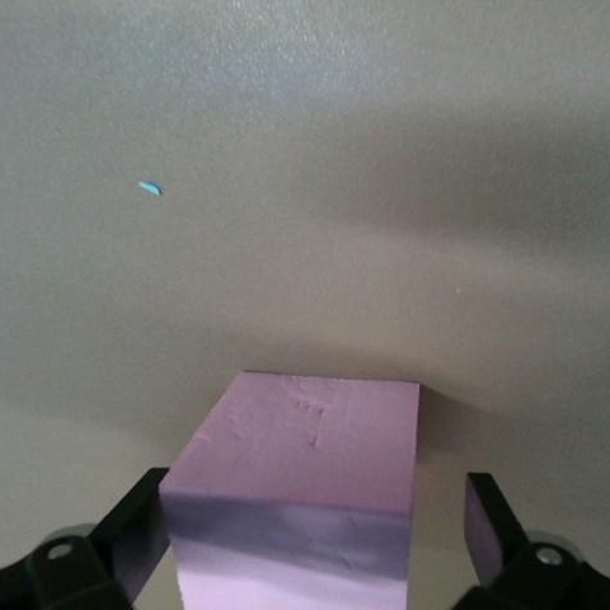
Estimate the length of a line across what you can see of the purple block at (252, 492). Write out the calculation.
True size ≈ 6.1 cm
Edge pixels: (160, 487), (410, 502)
Size in the image = √((410 − 160)² + (502 − 487)²) = 250 px
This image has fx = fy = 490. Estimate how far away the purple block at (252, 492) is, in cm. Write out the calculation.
Depth = focal length × true size / size in the image = 490 × 6.1 / 250 = 12.0 cm
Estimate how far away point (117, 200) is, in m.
0.16
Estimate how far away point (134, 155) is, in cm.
14.9
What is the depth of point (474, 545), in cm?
13.7
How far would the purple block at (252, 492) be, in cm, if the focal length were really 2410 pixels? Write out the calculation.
Depth = focal length × true size / size in the image = 2410 × 6.1 / 250 = 58.8 cm
